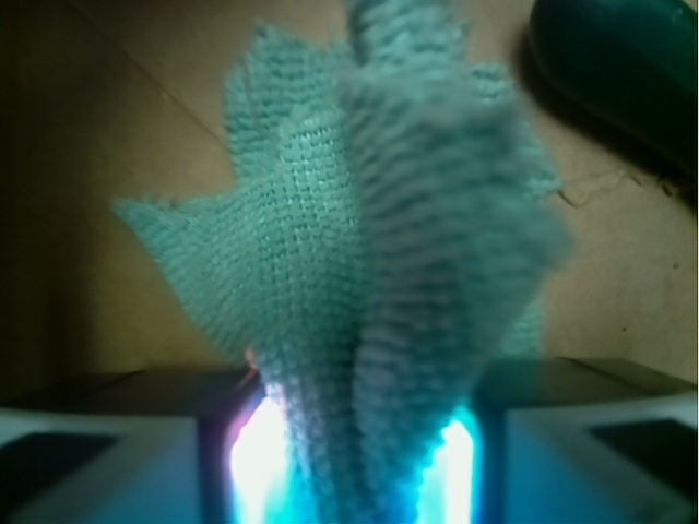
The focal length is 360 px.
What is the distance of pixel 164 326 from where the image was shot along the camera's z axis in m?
0.077

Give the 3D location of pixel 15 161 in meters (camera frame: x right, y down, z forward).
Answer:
(-0.075, -0.025, 0.078)

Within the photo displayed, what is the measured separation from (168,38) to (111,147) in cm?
2.7

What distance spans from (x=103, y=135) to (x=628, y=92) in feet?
0.342

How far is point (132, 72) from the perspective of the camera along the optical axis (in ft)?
0.245

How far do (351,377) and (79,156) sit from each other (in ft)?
0.249

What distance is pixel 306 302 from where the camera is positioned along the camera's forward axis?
0.068 meters

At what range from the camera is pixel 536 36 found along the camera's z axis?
63mm

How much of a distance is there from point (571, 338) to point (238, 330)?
69 millimetres

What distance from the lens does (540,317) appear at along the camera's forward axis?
0.070 meters

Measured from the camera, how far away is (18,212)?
7.9cm

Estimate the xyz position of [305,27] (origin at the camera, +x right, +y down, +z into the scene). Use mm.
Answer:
(-5, -48, 69)

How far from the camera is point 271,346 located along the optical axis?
0.227ft

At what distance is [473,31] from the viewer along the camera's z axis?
6.9 cm

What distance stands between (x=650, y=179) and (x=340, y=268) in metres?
0.068

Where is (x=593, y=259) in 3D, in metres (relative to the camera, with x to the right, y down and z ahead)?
(0.055, -0.002, 0.072)

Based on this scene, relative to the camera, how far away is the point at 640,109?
5.8 centimetres
